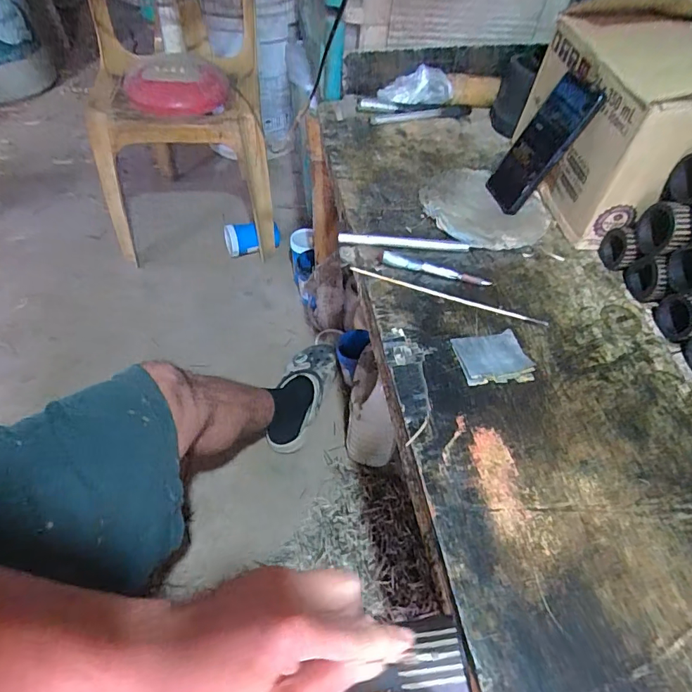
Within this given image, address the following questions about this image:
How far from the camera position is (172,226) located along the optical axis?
1.411 m

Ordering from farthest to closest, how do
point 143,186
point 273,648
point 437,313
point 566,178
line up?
point 143,186
point 566,178
point 437,313
point 273,648

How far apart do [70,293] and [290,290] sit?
22.49 inches

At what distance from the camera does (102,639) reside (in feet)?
0.821

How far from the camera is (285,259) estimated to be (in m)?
1.313

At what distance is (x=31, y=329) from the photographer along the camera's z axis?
112.1cm

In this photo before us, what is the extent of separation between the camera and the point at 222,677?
9.29 inches

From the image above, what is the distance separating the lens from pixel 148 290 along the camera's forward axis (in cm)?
124.5

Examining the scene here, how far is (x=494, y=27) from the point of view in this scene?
30.00 inches

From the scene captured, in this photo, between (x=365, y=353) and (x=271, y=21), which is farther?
(x=271, y=21)

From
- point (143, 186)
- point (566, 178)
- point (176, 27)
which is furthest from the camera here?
point (143, 186)

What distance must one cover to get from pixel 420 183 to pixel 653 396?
39.6 cm

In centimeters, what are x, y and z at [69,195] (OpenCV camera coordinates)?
(-86.7, -47.1, 143.6)

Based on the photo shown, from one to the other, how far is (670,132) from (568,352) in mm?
244

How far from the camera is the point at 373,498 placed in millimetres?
889

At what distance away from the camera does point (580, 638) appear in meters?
0.317

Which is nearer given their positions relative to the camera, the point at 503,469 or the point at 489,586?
the point at 489,586

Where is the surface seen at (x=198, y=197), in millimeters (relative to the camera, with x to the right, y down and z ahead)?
(-480, -482, 1491)

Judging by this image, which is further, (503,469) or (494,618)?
(503,469)

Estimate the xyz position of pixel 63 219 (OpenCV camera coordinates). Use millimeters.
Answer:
(-854, -384, 1384)

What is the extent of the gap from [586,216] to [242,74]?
0.914 m

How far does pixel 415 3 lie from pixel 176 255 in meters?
0.883

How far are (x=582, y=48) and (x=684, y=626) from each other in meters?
0.601
